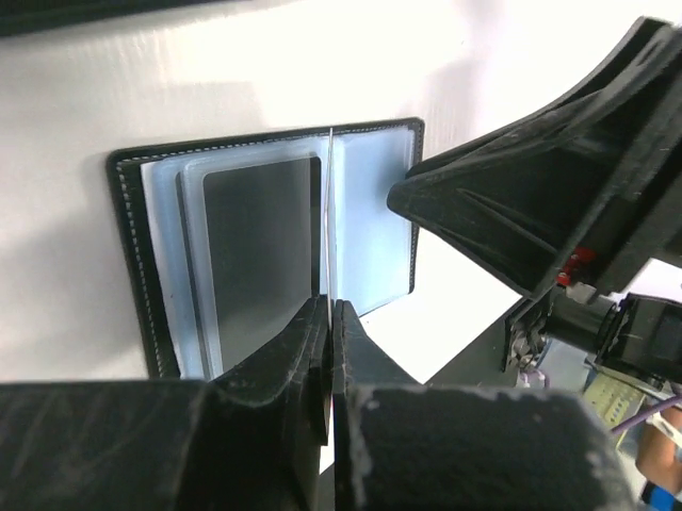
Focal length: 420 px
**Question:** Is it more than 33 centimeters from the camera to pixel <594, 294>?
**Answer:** no

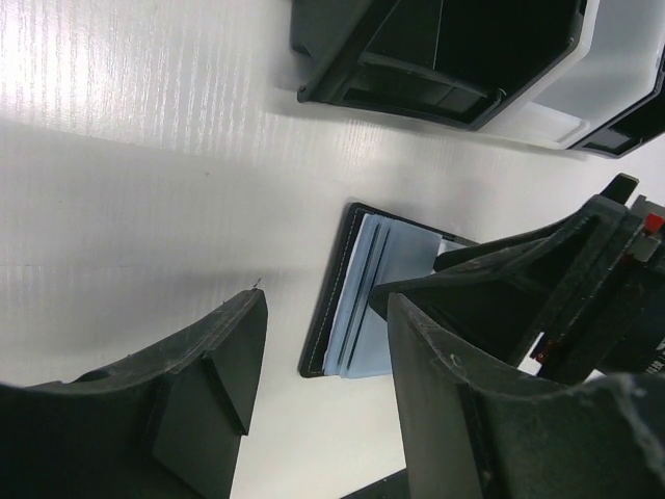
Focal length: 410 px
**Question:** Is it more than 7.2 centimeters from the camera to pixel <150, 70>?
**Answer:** yes

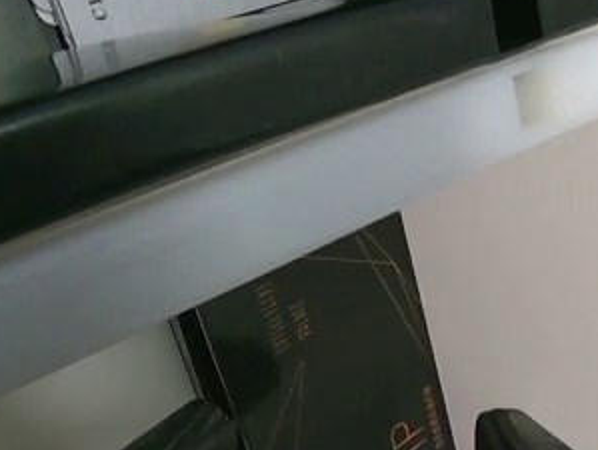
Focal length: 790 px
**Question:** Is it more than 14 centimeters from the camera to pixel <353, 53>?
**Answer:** no

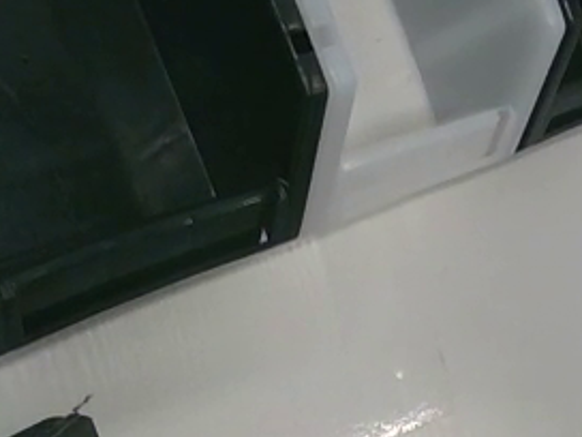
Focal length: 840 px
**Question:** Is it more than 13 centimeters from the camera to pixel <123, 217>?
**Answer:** yes

